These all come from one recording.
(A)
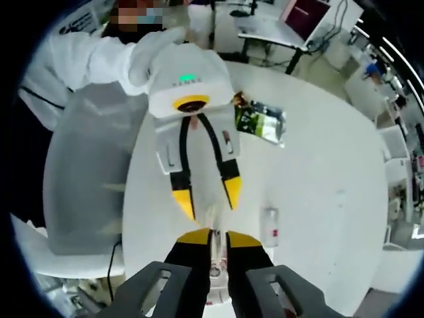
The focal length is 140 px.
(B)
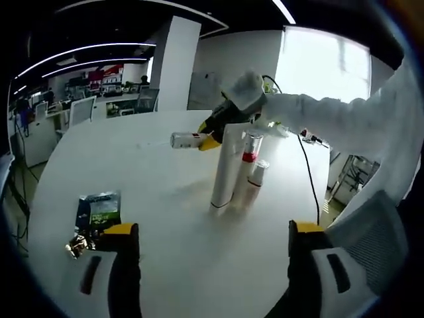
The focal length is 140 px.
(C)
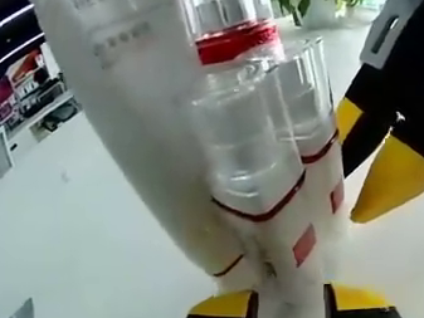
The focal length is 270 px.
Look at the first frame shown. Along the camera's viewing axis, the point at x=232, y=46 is 1271 millimetres out.
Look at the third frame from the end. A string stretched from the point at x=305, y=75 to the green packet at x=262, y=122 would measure 2060 millimetres.
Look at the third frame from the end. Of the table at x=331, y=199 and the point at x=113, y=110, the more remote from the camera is the table at x=331, y=199.
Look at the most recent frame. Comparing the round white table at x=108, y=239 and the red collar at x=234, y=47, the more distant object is the round white table.
